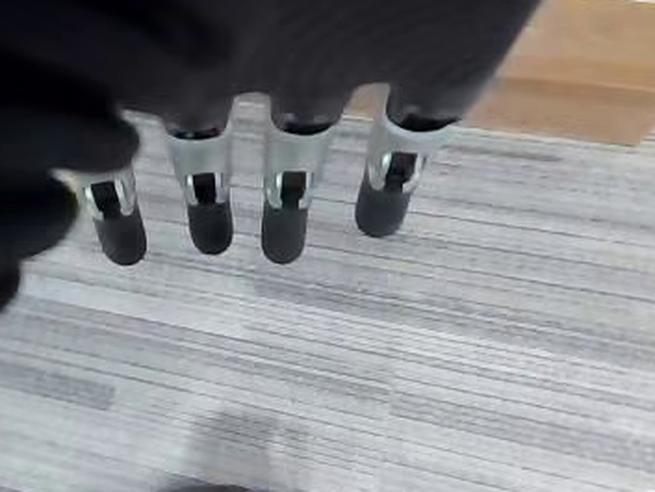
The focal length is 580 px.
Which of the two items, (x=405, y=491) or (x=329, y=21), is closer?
(x=329, y=21)

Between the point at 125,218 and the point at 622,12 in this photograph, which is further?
the point at 622,12

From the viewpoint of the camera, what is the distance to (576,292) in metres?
0.67

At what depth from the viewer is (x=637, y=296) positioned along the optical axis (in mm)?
674

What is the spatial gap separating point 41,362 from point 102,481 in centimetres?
13.8

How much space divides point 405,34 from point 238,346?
0.53 metres

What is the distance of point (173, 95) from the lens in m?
0.08

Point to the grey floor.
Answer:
(520,357)

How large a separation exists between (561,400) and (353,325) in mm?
204

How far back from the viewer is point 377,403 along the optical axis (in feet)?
1.94

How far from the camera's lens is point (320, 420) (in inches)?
22.72

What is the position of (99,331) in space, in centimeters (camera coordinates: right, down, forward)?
(-23.4, 8.8, 57.6)

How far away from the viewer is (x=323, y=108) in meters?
0.12

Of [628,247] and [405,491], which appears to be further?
[628,247]

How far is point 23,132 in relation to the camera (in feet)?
0.20

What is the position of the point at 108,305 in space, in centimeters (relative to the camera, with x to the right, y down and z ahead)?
(-22.8, 6.2, 58.8)

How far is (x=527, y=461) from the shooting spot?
594mm

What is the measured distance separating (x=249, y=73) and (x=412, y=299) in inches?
22.42
